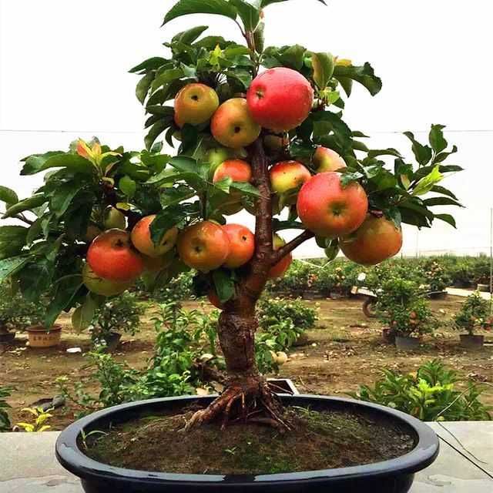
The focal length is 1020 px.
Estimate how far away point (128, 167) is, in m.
1.13
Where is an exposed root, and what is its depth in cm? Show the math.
Position in the image: (243, 407)
Edges: (192, 416), (280, 404)
Size in the image = sqrt((280 - 192)^2 + (416 - 404)^2) = 89 px
True size ≈ 11.0 cm
Depth = focal length * true size / size in the image = 1020 * 11.0 / 89 = 126.1 cm
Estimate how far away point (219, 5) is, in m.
1.20
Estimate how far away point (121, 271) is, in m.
1.14
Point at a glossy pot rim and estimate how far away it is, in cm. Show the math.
Position in the image: (333, 474)
Edges: (55, 453), (437, 450)
Size in the image = sqrt((437 - 55)^2 + (453 - 450)^2) = 382 px
True size ≈ 41.0 cm
Depth = focal length * true size / size in the image = 1020 * 41.0 / 382 = 109.5 cm
